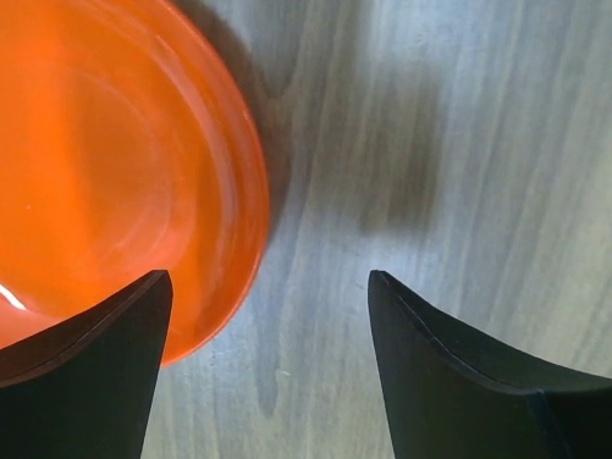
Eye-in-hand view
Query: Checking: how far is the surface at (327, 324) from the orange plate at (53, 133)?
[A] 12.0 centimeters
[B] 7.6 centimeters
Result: A
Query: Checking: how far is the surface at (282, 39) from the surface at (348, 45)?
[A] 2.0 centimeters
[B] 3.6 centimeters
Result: A
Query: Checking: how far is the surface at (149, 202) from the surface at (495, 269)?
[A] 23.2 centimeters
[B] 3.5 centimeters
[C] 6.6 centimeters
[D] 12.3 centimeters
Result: D
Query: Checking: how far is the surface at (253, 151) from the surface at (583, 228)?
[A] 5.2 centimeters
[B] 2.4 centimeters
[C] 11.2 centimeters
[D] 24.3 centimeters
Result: C
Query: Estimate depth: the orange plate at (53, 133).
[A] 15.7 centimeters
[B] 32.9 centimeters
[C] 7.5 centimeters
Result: A
